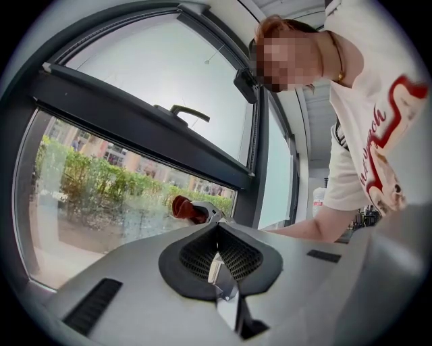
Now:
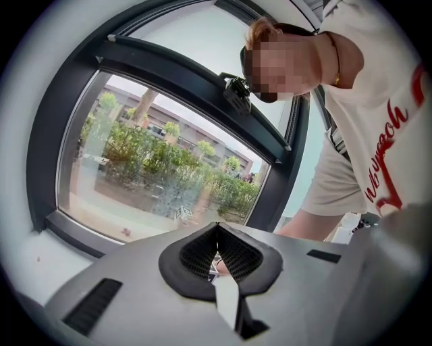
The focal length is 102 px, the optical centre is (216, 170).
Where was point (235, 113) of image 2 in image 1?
[191, 156]
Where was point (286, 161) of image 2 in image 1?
[251, 187]
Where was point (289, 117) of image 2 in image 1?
[249, 141]
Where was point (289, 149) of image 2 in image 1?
[253, 175]
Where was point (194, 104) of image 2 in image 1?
[143, 150]
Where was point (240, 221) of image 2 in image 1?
hidden
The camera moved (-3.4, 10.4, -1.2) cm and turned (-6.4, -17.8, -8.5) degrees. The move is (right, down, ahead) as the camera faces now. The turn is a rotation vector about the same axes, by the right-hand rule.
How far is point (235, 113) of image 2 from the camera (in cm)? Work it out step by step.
Match in image 1: (191, 156)
Lens distortion: too large to triangulate
Depth by eye ≈ 29.3 cm
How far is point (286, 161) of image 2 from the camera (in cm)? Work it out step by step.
Match in image 1: (251, 187)
Lens distortion: too large to triangulate
Depth by eye ≈ 42.7 cm
